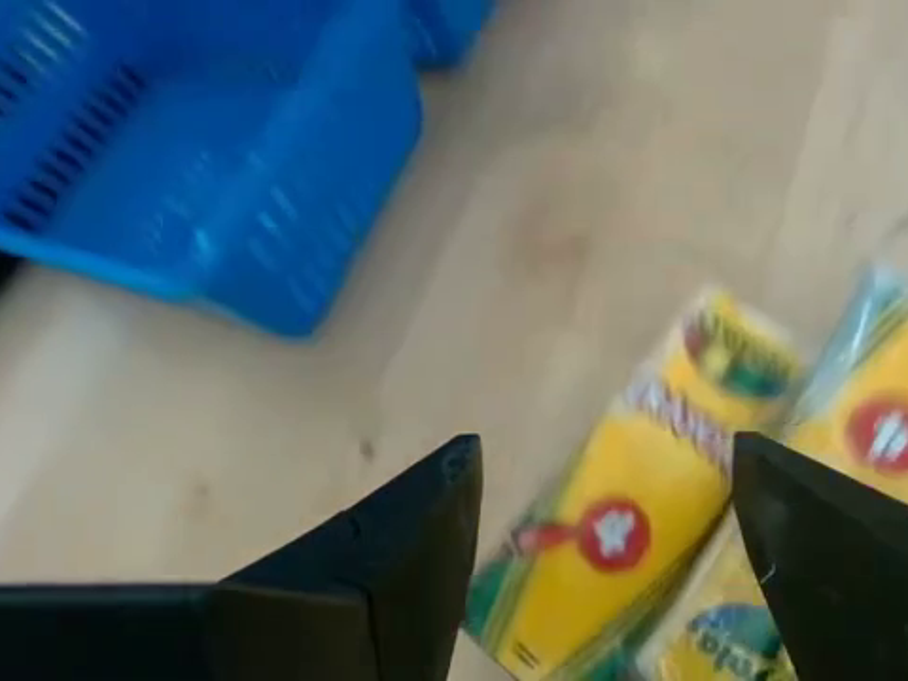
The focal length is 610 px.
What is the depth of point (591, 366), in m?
0.168
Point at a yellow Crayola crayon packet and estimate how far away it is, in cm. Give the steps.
Location: (598, 551)
Edges: (581, 452), (700, 546)
Size in the image = √((700 − 581)² + (546 − 452)²) = 152 px
Actual size ≈ 3.1 cm
Distance from the camera = focal length × actual size / size in the image = 610 × 3.1 / 152 = 12.4 cm
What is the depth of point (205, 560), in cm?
16.8
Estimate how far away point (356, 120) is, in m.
0.169
